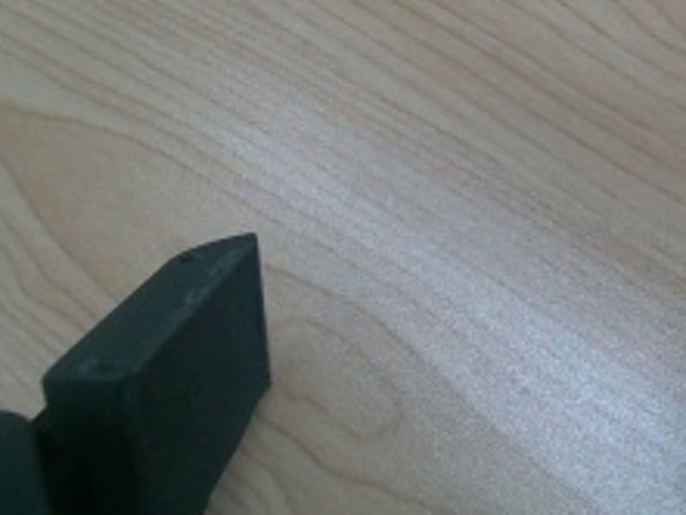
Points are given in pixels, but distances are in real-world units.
the spot at (436, 193) / the spot at (560, 373) distance:
1.5in
distant one of the spot at (560, 373), the spot at (200, 423):
the spot at (560, 373)
the spot at (665, 97) z distance from camera:
4.7in
nearest to cam (the spot at (45, 38)|the spot at (218, 445)):
the spot at (218, 445)
distance camera to the spot at (436, 193):
4.6in
range to the spot at (433, 333):
4.2in
